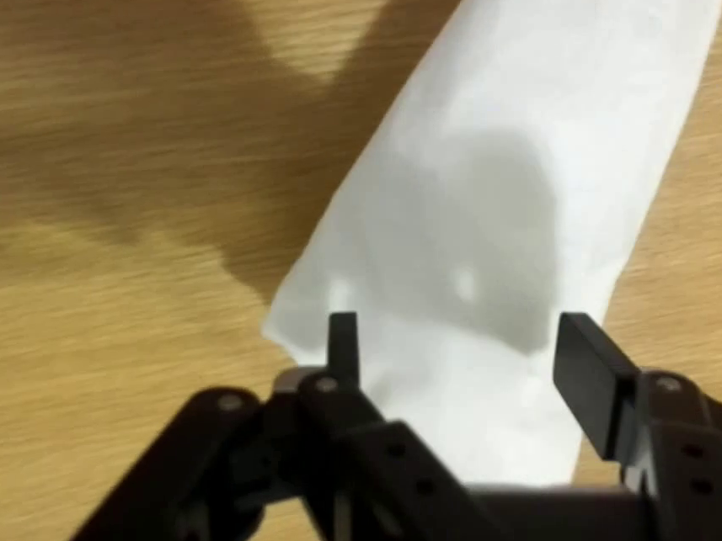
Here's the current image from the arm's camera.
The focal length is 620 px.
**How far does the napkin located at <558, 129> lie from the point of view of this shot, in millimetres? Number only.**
178

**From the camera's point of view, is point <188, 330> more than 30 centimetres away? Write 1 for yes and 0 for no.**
0

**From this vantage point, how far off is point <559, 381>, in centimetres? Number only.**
17

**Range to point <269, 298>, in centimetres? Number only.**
21

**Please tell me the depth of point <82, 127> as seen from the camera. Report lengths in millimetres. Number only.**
185

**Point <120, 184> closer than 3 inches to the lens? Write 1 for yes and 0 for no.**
0

